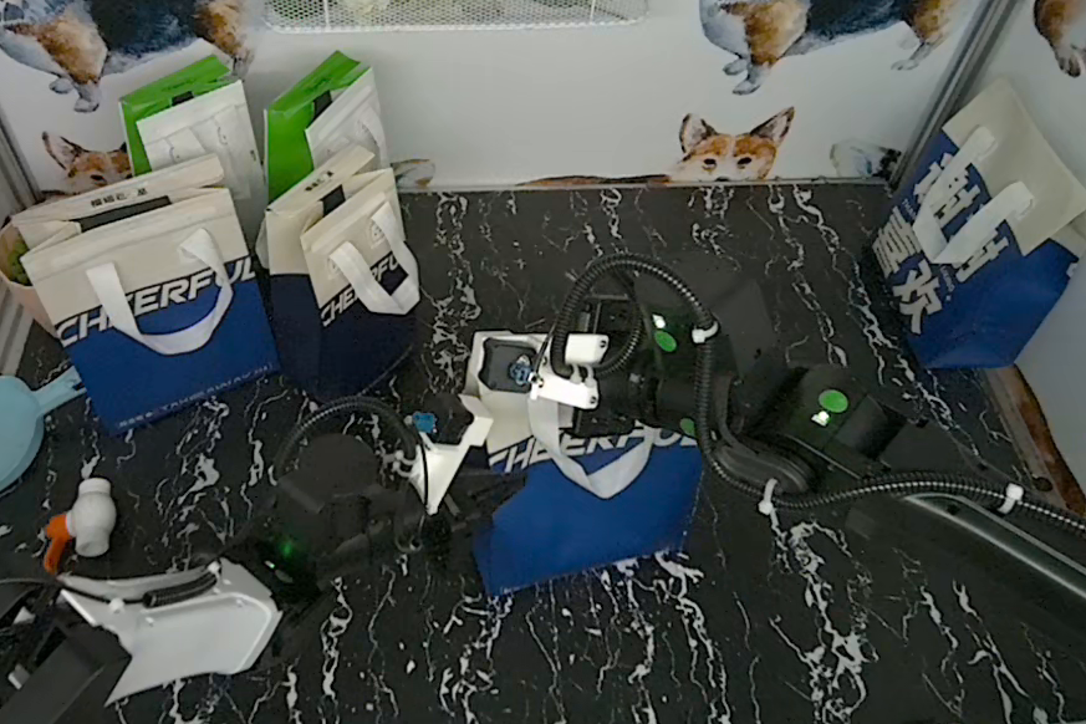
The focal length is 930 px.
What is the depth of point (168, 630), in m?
0.534
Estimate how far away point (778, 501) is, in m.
0.521
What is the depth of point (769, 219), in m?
1.214
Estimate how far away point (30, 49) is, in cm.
109.5
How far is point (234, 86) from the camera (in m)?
0.978
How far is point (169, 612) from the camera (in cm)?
54.7
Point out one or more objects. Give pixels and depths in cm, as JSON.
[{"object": "blue white bag", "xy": [972, 219], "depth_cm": 96.5}, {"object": "dark blue white bag", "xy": [343, 297], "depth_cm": 90.1}, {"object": "green white takeout bag", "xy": [195, 117], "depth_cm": 96.6}, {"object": "blue white bag", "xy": [149, 286], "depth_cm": 90.4}]
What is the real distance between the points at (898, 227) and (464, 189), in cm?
53.1
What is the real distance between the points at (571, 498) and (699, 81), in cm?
59.6
